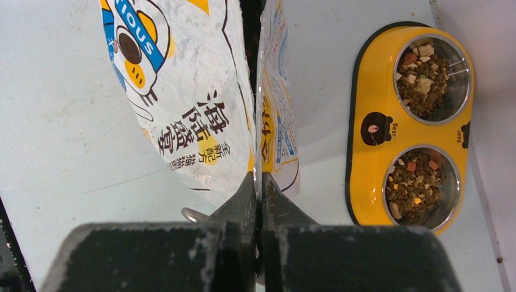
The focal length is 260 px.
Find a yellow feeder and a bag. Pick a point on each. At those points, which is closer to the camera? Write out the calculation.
Yellow feeder: pixel (368, 176), depth: about 39.8 cm
Bag: pixel (195, 91), depth: about 15.9 cm
Compare the depths: 15.9 < 39.8
Answer: bag
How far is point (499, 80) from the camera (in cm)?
41.1
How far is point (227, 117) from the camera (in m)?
0.151
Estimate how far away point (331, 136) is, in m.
0.418
